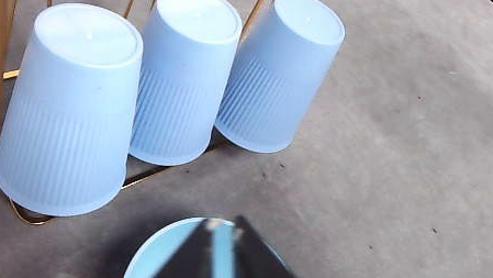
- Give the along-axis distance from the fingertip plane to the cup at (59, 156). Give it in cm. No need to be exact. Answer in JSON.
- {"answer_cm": 15}
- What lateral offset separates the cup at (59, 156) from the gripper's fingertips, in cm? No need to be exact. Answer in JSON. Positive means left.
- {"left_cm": 9}
